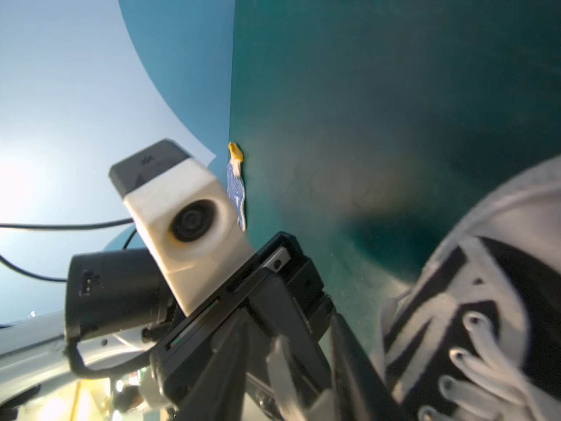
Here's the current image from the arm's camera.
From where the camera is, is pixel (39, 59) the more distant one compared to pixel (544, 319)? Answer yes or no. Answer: yes
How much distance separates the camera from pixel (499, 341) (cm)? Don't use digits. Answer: nine centimetres
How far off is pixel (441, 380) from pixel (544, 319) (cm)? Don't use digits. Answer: five centimetres
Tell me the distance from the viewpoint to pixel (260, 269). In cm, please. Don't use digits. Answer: fourteen centimetres
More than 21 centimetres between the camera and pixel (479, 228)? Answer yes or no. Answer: no
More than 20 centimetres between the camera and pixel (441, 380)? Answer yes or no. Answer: no
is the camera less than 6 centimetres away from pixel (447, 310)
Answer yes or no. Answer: no
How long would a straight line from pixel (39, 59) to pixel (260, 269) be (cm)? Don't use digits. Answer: fifty-nine centimetres
